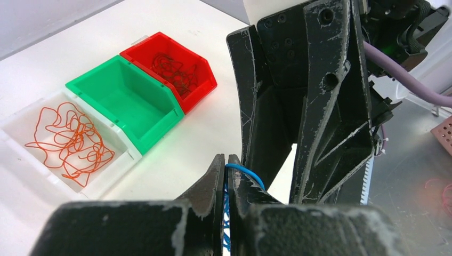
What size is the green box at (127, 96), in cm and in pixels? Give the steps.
Real size ~ 18.3 cm
Edge pixels: (95, 67), (167, 131)
Size in pixels = sqrt((167 - 95)**2 + (131 - 67)**2) = 96 px
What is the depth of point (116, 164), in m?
0.384
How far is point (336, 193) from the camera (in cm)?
48.2
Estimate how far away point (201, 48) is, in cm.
65.3
